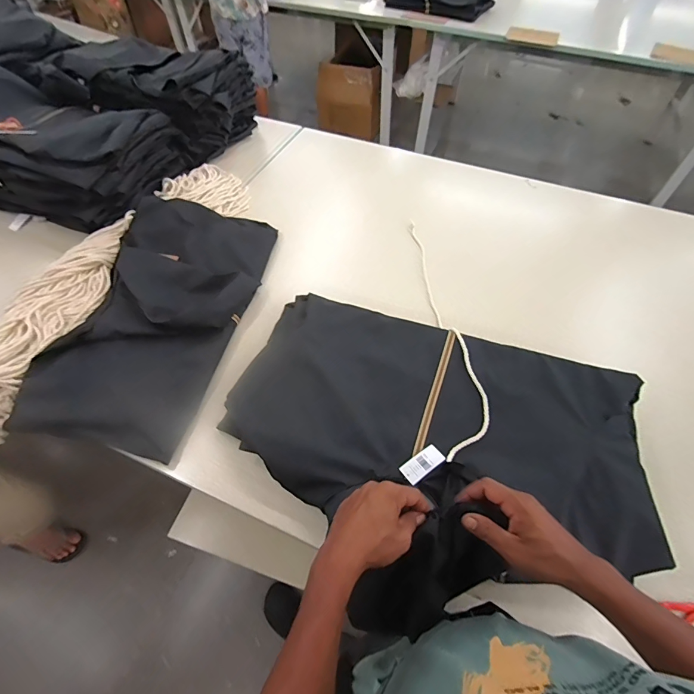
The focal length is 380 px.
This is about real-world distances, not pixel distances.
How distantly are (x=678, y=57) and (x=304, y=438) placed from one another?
246.7 centimetres

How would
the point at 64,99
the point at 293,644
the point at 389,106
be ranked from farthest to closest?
the point at 389,106 → the point at 64,99 → the point at 293,644

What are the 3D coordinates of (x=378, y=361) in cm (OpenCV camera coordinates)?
(6.0, 2.7, 70.6)

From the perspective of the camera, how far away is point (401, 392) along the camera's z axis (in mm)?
676

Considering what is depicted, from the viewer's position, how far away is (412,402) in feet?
2.191

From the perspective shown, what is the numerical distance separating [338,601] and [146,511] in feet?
3.836

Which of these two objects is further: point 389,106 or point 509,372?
point 389,106

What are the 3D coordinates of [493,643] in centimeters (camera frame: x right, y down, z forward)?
(13.0, 26.1, 33.2)

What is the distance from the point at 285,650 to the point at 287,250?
83.6cm

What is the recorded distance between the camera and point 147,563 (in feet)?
3.962

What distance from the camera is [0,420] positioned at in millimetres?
699

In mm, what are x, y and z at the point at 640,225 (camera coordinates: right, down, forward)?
(843, -351, 1084)

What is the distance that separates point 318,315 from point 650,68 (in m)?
2.315

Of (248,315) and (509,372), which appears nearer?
(509,372)

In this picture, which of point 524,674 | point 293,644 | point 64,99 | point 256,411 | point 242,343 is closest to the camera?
point 524,674

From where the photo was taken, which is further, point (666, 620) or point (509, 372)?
point (509, 372)

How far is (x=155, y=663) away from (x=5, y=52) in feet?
6.021

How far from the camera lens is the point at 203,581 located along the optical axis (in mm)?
1189

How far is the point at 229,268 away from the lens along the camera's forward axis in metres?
0.860

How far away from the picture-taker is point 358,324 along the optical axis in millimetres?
743

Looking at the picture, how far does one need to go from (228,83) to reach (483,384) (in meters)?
1.166

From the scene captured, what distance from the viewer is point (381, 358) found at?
71.0 centimetres

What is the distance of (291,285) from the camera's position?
90.8 cm
